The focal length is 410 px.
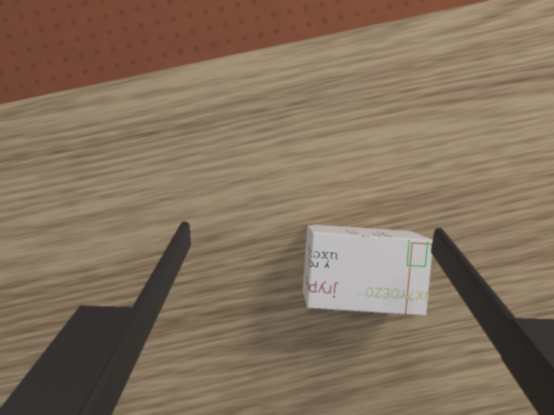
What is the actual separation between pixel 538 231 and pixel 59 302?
13.07 inches

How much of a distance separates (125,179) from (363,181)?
16.0cm

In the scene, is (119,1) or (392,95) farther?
(119,1)

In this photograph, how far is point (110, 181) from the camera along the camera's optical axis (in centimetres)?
27.5

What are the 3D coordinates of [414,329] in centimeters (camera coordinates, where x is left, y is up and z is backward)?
(-9.5, -8.5, -28.3)

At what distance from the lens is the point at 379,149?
0.27 m

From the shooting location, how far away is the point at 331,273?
23.8 centimetres

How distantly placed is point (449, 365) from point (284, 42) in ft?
2.81

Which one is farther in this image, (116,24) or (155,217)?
(116,24)

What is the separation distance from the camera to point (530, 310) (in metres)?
0.28

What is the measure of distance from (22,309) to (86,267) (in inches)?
2.10

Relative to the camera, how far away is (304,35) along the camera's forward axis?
96.9 centimetres

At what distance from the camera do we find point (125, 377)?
8.5 centimetres

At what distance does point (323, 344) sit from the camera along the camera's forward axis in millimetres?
284

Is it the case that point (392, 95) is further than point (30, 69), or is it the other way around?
point (30, 69)

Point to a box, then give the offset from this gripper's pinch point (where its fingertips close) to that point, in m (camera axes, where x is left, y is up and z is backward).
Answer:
[366, 270], offset (-0.040, -0.026, -0.095)

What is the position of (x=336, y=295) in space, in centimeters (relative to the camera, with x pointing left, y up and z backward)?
(-3.5, -5.1, -23.9)

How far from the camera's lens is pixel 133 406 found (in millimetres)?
287
